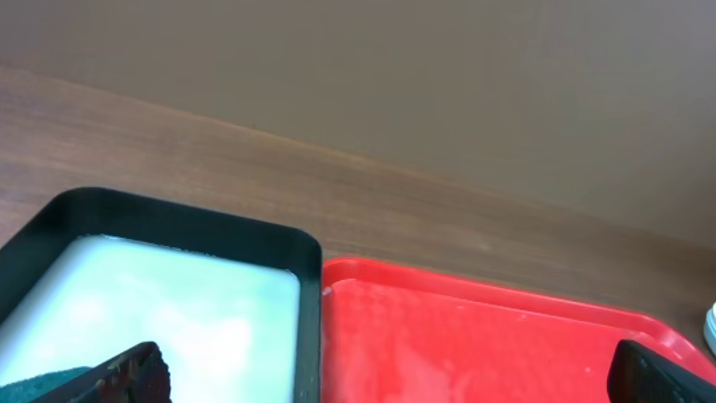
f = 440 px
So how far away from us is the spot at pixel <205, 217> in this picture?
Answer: 34.7cm, roughly.
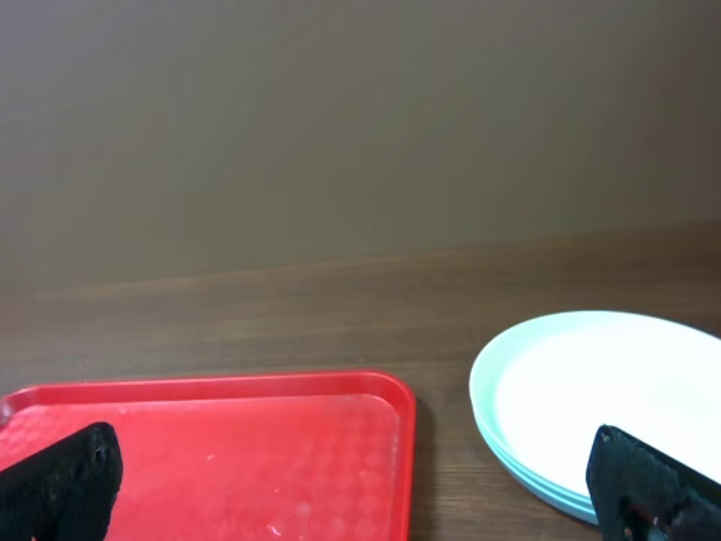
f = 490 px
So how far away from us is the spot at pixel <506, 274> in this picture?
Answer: 53.1cm, roughly.
